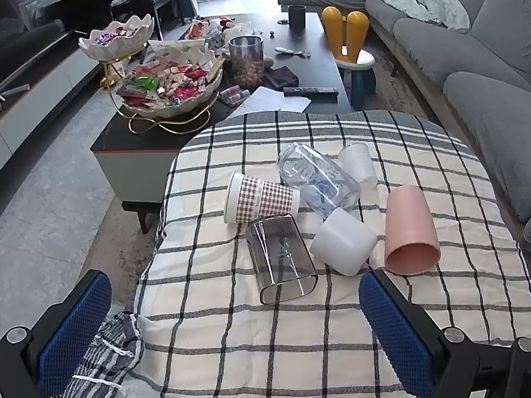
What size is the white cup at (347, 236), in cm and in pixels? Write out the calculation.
Physical span: about 6.3 cm
Opposite edges: (328, 265), (359, 220)
Span in the image = sqrt((359 - 328)^2 + (265 - 220)^2) = 55 px
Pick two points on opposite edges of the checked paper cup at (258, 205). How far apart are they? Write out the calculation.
Physical span: about 9.1 cm
Opposite edges: (226, 197), (296, 215)
Span in the image = sqrt((296 - 226)^2 + (215 - 197)^2) = 72 px
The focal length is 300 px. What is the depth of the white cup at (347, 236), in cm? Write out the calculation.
Distance from the camera = focal length * physical span / span in the image = 300 * 6.3 / 55 = 34.4 cm
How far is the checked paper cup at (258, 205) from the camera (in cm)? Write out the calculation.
Distance from the camera = focal length * physical span / span in the image = 300 * 9.1 / 72 = 37.9 cm
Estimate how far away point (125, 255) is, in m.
0.976
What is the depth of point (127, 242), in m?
1.012
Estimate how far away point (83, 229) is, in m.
1.085
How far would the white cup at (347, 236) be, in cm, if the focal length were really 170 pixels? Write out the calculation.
Distance from the camera = focal length * physical span / span in the image = 170 * 6.3 / 55 = 19.5 cm
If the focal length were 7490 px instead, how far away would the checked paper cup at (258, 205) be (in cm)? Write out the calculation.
Distance from the camera = focal length * physical span / span in the image = 7490 * 9.1 / 72 = 946.7 cm
